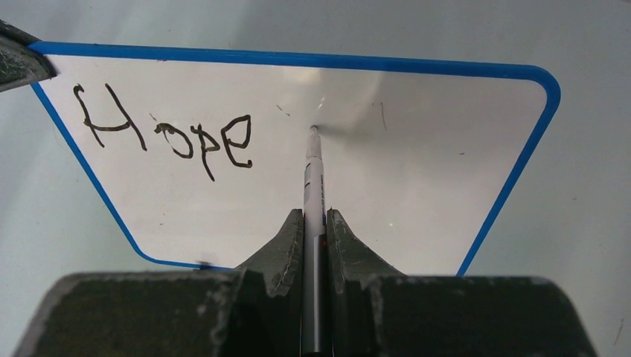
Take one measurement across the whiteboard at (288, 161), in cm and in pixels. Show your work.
Physical size ≈ 29.8 cm
Edges: (73, 152), (520, 172)
Size in the image = √((520 − 73)² + (172 − 152)²) = 447 px
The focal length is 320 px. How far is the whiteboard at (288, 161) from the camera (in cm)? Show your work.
Distance from the camera = focal length × physical size / size in the image = 320 × 29.8 / 447 = 21.3 cm
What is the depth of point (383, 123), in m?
0.182
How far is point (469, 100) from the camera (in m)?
0.167
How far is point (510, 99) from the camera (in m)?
0.163
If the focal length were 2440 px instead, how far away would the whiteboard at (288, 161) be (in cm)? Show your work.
Distance from the camera = focal length × physical size / size in the image = 2440 × 29.8 / 447 = 162.7 cm
